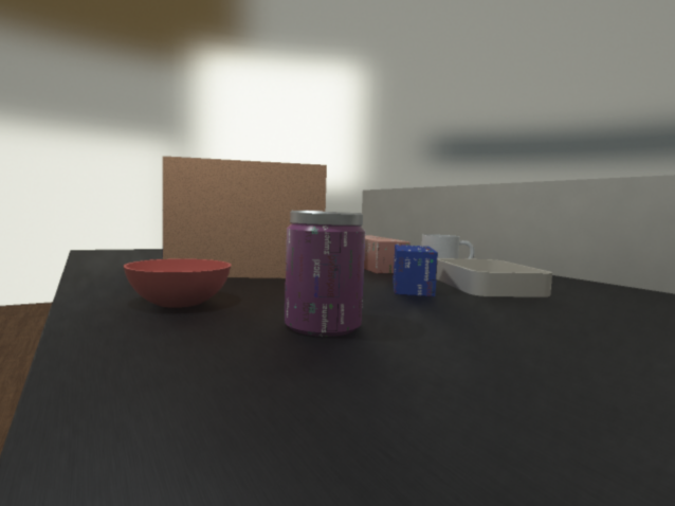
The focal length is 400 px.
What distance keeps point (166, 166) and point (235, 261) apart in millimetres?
212

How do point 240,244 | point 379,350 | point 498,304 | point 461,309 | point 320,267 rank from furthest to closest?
point 240,244 → point 498,304 → point 461,309 → point 320,267 → point 379,350

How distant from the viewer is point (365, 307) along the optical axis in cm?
55.9

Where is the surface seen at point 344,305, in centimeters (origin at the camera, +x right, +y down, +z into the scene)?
(0.7, 5.5, 41.8)

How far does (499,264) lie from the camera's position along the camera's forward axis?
2.826 feet

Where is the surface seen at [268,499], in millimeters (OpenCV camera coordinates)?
(-31, 111, 181)

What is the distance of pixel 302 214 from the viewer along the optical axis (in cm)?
41.4

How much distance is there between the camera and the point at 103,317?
463 millimetres

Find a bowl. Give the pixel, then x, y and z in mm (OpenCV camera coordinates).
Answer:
(177, 283), at (-193, 36, 484)

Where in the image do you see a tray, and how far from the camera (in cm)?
(494,279), 67.0 cm

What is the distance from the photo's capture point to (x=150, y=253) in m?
1.099

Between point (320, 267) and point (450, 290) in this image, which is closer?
point (320, 267)

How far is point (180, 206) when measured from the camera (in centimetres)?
74.0

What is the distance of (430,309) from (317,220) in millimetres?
241

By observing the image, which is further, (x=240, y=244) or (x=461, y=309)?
(x=240, y=244)

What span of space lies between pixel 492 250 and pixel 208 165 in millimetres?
777

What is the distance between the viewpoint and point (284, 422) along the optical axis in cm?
24.6

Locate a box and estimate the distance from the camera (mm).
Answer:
[415,270], 652 mm

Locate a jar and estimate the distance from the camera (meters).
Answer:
(324, 272), 0.408 meters

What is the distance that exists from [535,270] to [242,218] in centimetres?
55.2

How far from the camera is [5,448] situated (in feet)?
0.691
